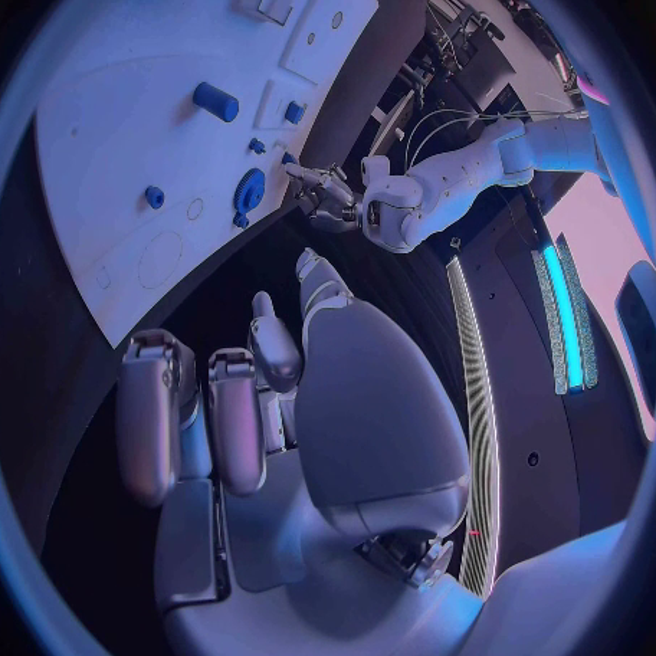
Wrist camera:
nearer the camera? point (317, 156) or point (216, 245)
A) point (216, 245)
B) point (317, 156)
A
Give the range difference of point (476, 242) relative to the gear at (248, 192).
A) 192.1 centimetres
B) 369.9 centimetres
A
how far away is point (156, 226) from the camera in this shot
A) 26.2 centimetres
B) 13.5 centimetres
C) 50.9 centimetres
B
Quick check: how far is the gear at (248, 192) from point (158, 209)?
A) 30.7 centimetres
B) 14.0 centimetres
B
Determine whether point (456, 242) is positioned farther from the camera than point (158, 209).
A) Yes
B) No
A
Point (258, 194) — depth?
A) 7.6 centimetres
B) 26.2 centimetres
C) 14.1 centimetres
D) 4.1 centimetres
B
